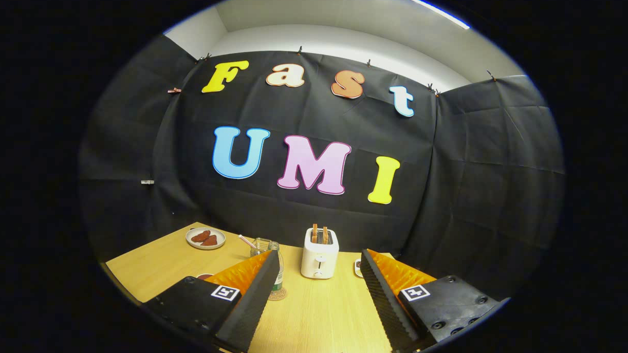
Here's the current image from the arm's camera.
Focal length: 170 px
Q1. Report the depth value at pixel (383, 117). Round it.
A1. Its depth is about 85 cm.

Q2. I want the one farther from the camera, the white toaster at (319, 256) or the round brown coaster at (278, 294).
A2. The white toaster is the farther one.

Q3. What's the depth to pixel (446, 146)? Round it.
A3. Roughly 78 cm.

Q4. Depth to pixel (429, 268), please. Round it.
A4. 67 cm.

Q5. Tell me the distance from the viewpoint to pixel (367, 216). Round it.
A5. It's roughly 84 cm from the lens.

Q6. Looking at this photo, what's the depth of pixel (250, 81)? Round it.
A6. Around 82 cm.

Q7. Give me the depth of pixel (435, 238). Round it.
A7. About 72 cm from the camera.

